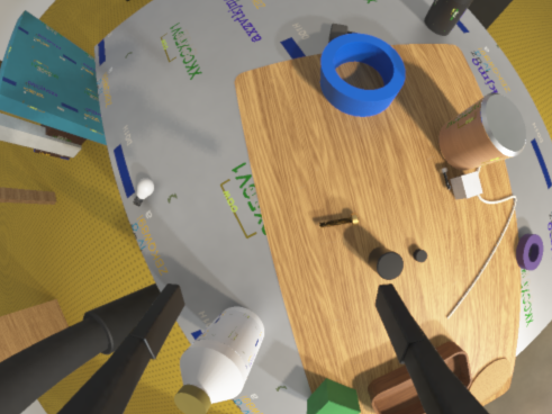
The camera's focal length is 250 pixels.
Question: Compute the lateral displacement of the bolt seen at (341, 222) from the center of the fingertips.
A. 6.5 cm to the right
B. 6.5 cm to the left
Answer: A

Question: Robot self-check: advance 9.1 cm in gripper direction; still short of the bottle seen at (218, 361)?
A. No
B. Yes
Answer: A

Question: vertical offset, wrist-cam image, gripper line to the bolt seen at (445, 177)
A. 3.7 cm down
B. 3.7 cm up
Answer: B

